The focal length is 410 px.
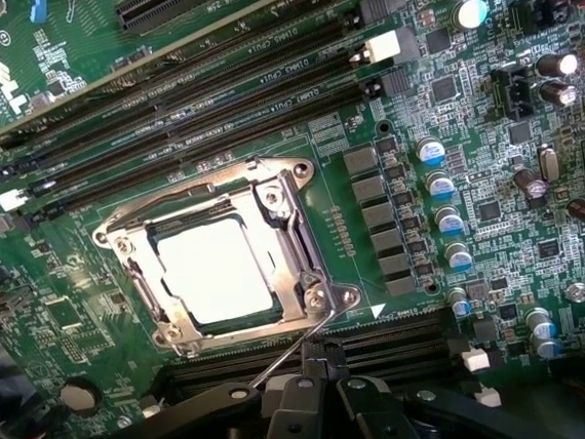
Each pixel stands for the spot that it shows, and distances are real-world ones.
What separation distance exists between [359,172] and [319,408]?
0.080 m

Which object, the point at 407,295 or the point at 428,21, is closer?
the point at 428,21

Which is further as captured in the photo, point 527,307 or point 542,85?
point 527,307

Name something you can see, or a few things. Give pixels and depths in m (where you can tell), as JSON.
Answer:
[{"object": "thin bent wire lever", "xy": [285, 357]}, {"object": "green motherboard", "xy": [496, 185], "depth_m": 0.139}]

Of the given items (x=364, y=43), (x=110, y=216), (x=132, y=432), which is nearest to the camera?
(x=132, y=432)

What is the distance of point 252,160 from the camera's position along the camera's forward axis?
148 mm

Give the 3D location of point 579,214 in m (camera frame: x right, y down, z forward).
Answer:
(0.095, -0.002, 0.133)

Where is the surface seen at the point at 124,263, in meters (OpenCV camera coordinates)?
(-0.072, 0.019, 0.172)

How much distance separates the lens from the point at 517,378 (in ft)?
0.552

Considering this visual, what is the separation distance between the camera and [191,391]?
19.7 centimetres

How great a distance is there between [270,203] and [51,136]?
0.292 feet

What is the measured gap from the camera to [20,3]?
143mm

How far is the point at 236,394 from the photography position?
0.101m

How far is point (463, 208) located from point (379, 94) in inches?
2.14

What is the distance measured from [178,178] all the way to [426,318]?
0.113m

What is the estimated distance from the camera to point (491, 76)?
0.417ft

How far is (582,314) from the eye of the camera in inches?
6.00

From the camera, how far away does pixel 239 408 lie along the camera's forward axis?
0.095 m
